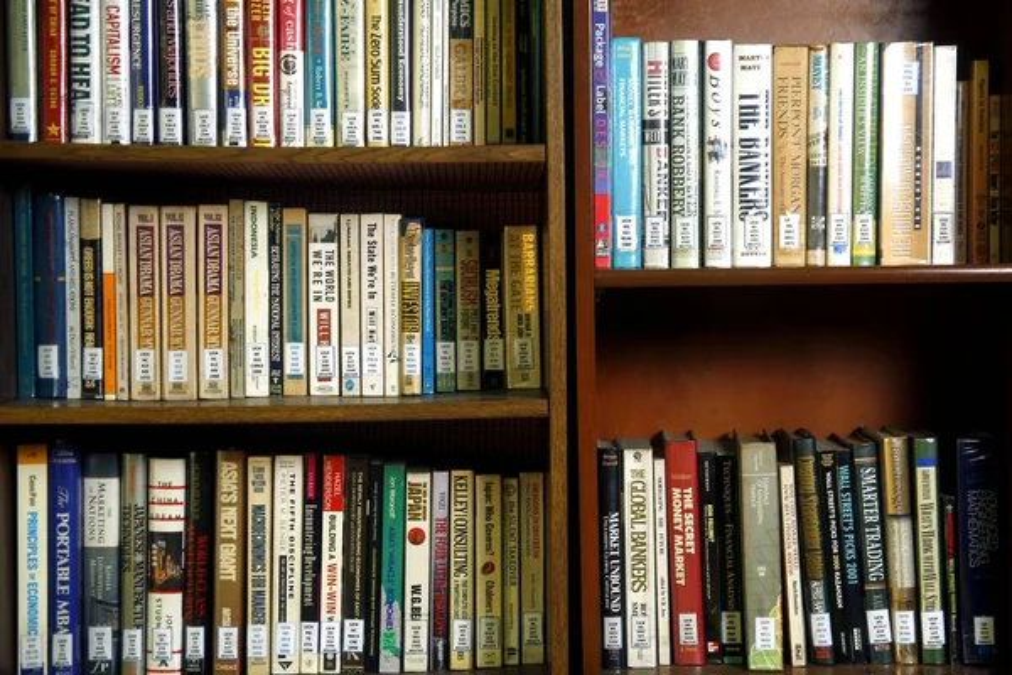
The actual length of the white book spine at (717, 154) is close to 23 cm.
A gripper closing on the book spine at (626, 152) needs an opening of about 3 cm.
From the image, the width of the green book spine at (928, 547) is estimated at 2 cm.
